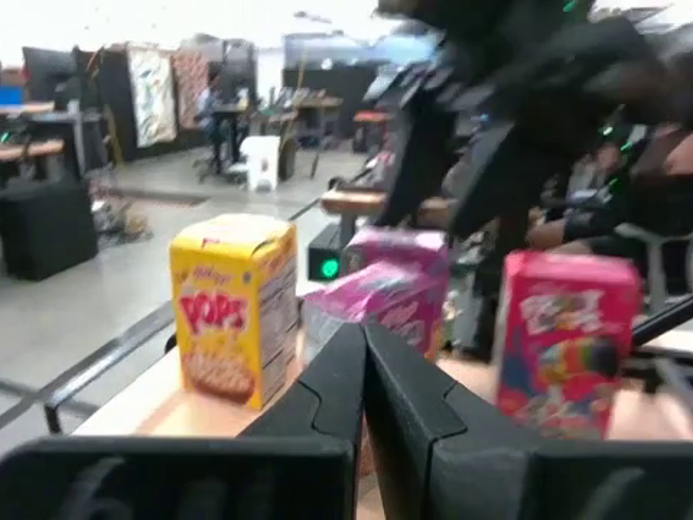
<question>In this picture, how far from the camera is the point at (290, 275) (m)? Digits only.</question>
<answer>0.370</answer>
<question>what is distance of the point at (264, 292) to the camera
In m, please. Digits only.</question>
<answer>0.323</answer>
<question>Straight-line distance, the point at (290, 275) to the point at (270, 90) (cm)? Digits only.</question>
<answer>541.5</answer>
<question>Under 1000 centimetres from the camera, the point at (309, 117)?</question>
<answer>Yes</answer>
